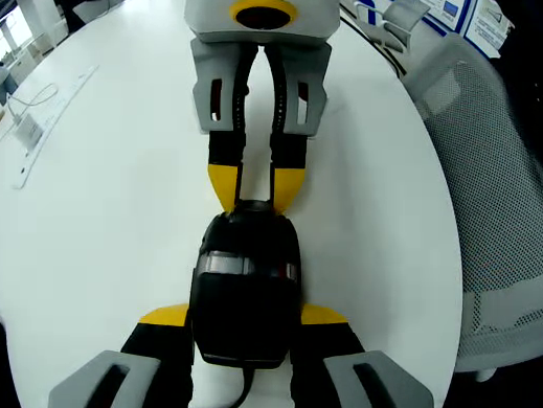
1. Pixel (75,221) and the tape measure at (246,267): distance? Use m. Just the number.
0.207
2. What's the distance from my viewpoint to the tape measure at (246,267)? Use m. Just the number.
0.078
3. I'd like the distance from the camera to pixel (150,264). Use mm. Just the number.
156
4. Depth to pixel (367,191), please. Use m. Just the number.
0.200
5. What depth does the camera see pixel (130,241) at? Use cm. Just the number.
16.1
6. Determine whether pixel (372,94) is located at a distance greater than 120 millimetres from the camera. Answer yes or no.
yes
